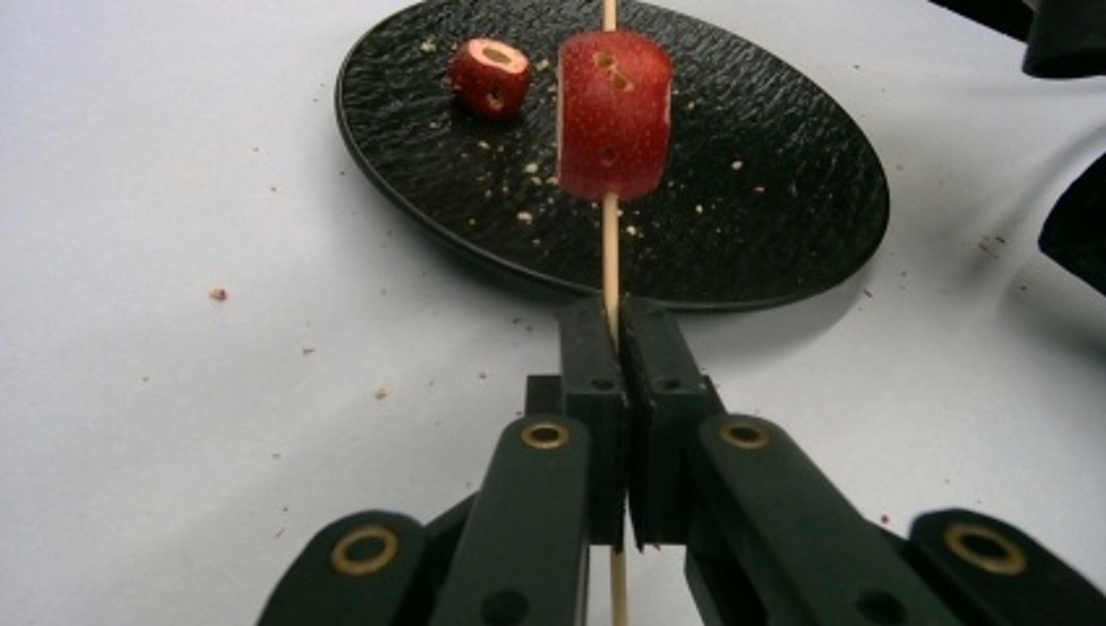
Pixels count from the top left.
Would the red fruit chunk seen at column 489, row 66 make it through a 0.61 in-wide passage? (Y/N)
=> N
